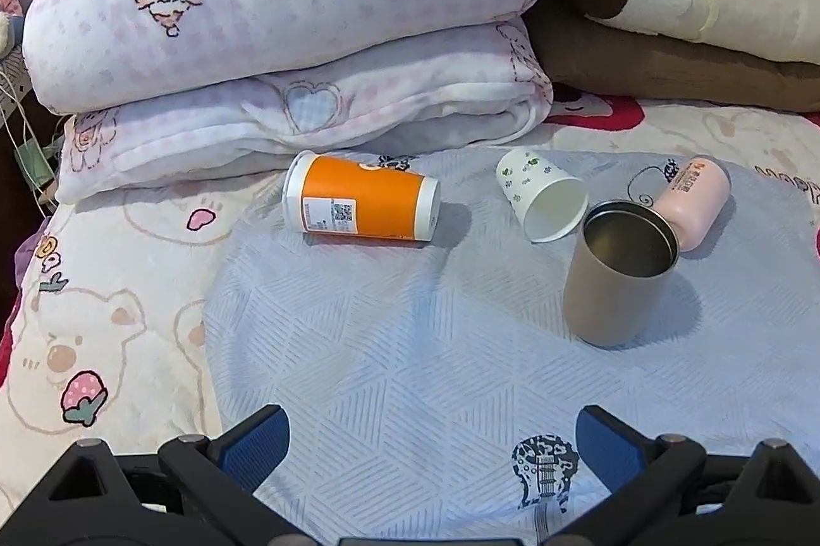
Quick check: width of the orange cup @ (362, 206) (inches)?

around 2.8 inches

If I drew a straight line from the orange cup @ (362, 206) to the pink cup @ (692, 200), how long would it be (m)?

around 0.314 meters

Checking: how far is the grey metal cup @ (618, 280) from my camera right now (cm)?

around 30.8 centimeters

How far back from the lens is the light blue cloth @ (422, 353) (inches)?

around 15.3 inches

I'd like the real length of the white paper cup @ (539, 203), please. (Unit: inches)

around 3.7 inches

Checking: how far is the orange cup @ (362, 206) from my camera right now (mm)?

around 414 millimeters

